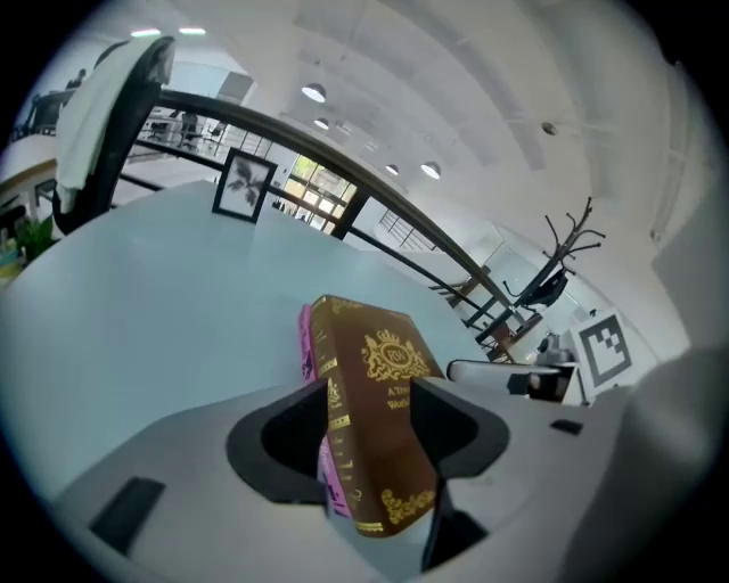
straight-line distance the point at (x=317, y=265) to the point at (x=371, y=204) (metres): 7.117
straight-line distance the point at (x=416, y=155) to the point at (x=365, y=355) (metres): 6.587
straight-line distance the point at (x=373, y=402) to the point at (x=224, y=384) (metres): 0.145
